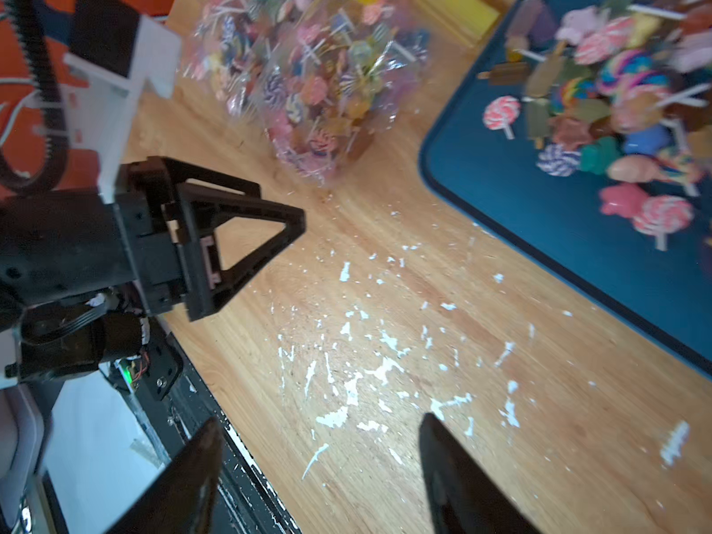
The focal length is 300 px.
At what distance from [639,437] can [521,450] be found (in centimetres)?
7.1

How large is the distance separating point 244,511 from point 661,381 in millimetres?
408

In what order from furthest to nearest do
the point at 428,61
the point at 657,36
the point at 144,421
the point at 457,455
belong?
the point at 144,421, the point at 428,61, the point at 657,36, the point at 457,455

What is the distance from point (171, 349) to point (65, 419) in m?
0.336

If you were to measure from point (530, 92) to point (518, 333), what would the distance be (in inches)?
7.01

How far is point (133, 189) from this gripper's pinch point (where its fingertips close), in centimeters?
14.3

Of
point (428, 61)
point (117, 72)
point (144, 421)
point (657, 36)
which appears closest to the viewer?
point (117, 72)

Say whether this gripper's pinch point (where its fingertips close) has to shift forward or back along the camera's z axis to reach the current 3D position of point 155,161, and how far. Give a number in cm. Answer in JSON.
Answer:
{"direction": "forward", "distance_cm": 6.2}

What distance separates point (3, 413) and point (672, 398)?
0.969 metres

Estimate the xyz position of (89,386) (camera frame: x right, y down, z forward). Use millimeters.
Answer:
(-467, 196, 477)

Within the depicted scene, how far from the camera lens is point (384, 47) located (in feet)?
0.973

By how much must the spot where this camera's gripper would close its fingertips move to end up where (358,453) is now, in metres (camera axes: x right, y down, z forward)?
(0.012, 0.121, 0.202)

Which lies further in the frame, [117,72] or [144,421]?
[144,421]

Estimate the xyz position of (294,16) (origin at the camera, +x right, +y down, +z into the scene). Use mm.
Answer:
(-72, -270, 333)

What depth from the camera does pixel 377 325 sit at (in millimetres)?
296

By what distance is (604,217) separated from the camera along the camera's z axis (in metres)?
0.239

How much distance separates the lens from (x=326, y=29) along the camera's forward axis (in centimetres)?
30.7

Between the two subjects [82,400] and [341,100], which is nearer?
[341,100]

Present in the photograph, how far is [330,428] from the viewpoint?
310 millimetres

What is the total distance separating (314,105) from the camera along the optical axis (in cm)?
30.0

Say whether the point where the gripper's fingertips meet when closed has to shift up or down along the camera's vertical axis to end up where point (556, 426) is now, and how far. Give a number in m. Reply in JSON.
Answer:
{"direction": "down", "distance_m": 0.062}

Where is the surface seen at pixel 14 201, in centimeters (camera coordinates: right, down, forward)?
(-17.3, -3.1, 13.2)

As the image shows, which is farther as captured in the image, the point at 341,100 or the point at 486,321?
the point at 341,100

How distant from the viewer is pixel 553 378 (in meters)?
0.246

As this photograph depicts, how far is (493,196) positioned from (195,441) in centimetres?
26.3

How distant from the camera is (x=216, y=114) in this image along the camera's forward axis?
388mm

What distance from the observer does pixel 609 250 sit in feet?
0.777
